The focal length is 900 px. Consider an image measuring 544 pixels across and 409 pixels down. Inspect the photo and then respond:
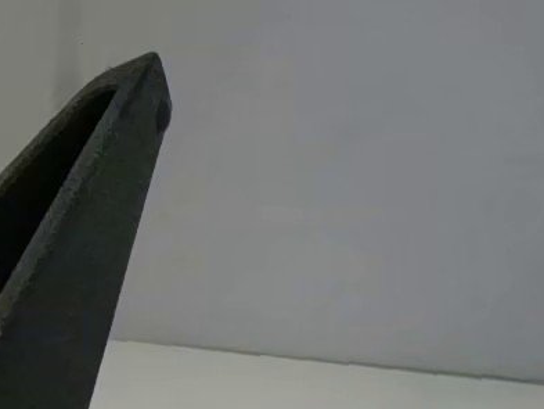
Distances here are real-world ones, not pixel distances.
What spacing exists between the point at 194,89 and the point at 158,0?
0.196 feet

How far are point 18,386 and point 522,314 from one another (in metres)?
0.606

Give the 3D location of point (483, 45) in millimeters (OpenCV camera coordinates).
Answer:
(128, -96, 529)

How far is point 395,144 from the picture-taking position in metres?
0.574

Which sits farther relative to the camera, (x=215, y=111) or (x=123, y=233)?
(x=215, y=111)

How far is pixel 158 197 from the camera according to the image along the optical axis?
60.7 centimetres

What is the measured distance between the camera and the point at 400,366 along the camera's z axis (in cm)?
68.7

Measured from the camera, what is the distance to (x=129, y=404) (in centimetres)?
63.7

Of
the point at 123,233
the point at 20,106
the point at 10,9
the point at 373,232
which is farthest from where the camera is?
the point at 373,232

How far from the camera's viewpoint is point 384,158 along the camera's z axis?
0.581 metres

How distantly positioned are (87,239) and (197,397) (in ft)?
1.831

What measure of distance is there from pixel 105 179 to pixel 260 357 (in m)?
0.584

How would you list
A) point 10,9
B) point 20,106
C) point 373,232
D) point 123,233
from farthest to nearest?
point 373,232
point 20,106
point 10,9
point 123,233

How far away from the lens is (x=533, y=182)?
0.586m

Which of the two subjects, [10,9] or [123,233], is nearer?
[123,233]

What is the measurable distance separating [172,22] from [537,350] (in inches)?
14.39

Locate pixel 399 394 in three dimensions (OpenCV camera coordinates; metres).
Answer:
(0.095, 0.138, 0.672)

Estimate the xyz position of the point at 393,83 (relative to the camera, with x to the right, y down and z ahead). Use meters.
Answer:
(0.075, -0.074, 0.548)

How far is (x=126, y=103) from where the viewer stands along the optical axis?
0.116 m

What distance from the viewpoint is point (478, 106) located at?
554 mm

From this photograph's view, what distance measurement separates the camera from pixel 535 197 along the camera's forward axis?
59.4 cm

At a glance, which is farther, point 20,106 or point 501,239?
point 501,239

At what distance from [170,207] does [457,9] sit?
227mm
